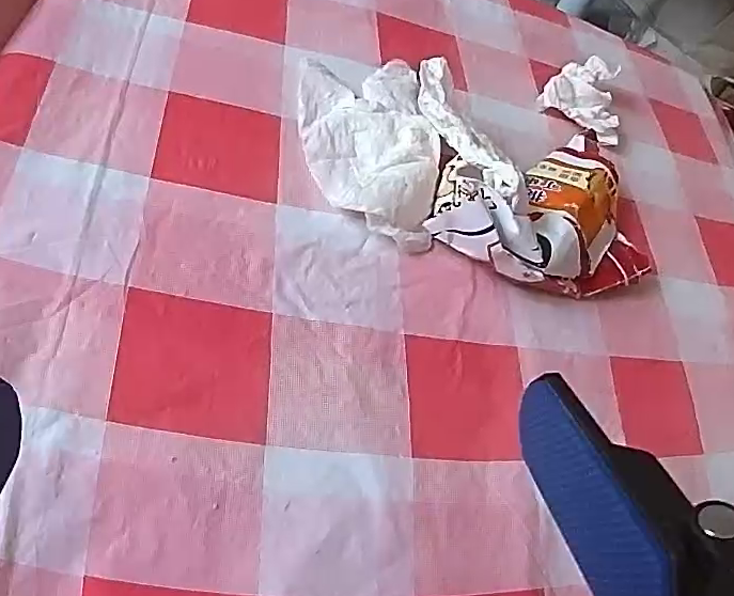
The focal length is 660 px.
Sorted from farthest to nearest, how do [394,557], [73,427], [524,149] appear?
[524,149], [394,557], [73,427]

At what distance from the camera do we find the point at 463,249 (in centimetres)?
29.2

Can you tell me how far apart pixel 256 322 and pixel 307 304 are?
0.02 m

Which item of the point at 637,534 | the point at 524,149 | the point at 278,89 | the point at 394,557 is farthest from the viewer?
the point at 524,149

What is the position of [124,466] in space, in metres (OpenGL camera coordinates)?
(-0.077, -0.057, -0.202)

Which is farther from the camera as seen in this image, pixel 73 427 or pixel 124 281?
pixel 124 281

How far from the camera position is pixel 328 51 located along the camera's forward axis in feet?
1.13

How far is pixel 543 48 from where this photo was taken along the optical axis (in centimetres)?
43.2

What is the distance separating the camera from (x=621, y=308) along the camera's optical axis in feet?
1.09

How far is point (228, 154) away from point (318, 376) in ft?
0.36

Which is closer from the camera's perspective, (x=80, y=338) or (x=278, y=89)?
(x=80, y=338)

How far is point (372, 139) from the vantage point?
312 millimetres

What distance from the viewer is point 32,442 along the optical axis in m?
0.19

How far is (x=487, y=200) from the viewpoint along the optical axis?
28.7 centimetres

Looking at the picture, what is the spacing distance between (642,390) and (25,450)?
0.27m

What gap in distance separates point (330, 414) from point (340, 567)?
5.8 centimetres

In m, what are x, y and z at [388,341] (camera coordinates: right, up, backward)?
(0.009, -0.018, -0.269)

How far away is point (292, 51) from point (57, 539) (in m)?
0.27

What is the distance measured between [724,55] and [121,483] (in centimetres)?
107.4

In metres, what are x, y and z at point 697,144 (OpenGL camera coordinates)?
(0.255, 0.106, -0.447)

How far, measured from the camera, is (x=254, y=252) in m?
0.27

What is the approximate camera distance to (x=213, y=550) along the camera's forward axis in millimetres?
200

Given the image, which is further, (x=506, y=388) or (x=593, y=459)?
(x=506, y=388)
